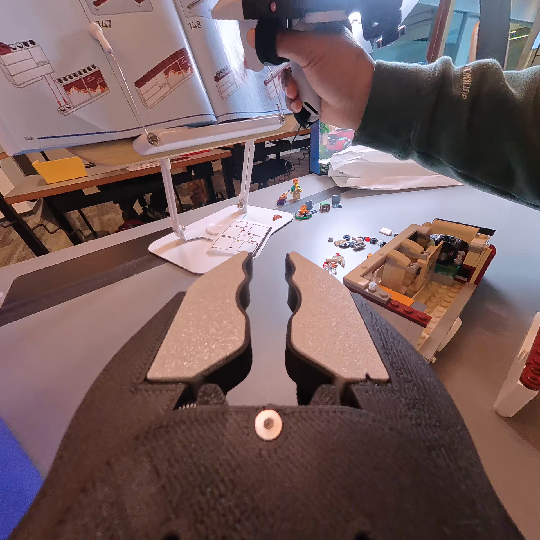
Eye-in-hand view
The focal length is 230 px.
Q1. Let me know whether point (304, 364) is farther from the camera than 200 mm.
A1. No

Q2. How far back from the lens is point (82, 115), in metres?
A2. 0.198 m

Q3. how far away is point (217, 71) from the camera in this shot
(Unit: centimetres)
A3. 26.4 cm

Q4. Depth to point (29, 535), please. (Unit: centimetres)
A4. 3.9 cm

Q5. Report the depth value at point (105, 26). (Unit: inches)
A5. 8.0 in

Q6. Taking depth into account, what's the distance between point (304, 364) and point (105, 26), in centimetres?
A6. 32.2 cm

